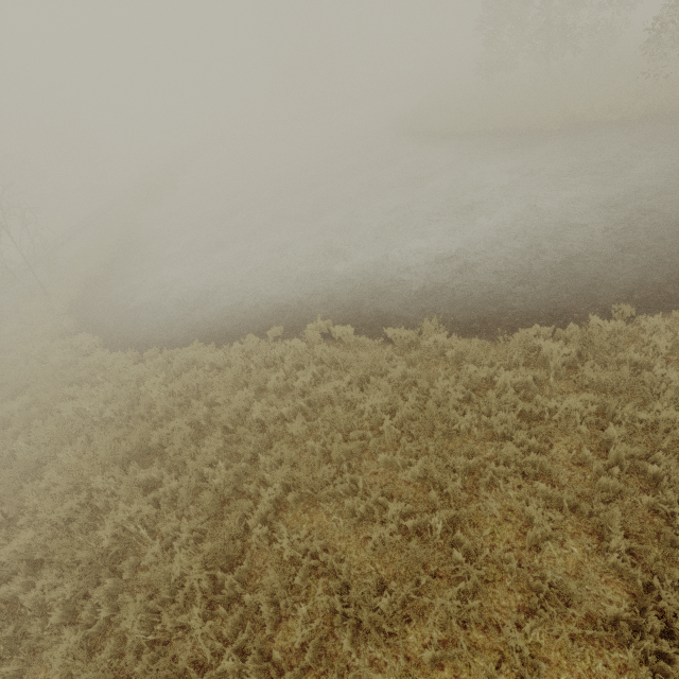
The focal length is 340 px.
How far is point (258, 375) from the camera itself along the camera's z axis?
756 cm

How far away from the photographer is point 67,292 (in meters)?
16.0

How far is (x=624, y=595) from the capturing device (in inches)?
143

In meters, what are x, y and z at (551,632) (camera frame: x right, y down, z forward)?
(2.14, 2.97, 3.44)

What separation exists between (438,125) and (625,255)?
18492 mm

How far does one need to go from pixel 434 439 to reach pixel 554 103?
21.9 metres

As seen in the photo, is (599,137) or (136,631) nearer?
(136,631)

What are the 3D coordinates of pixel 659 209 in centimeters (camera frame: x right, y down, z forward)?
(852, -346, 904)

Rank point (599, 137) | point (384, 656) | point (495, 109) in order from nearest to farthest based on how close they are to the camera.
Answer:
point (384, 656) → point (599, 137) → point (495, 109)

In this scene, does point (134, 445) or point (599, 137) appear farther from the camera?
point (599, 137)

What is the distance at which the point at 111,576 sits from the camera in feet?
16.9

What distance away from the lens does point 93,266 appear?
17984 millimetres

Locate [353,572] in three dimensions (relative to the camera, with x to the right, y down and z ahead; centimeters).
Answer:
(18, 296, 431)

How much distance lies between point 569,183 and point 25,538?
16861mm

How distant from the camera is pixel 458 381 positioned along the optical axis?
593cm

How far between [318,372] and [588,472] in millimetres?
4860

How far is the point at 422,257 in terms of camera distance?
34.5 ft

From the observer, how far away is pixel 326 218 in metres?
15.7

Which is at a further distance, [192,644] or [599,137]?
[599,137]

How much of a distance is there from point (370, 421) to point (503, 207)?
9.61 m

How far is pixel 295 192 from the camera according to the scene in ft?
67.9

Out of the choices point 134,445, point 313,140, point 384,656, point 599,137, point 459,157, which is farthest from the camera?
point 313,140
